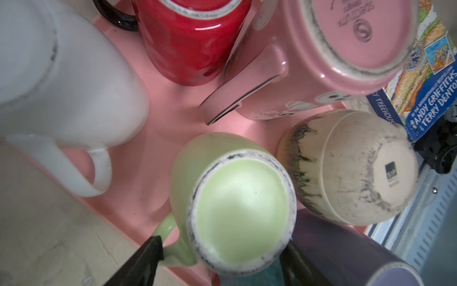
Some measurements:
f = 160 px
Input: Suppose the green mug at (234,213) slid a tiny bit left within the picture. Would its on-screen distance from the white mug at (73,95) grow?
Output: No.
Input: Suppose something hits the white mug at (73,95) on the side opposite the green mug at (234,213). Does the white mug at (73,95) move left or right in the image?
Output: Right.
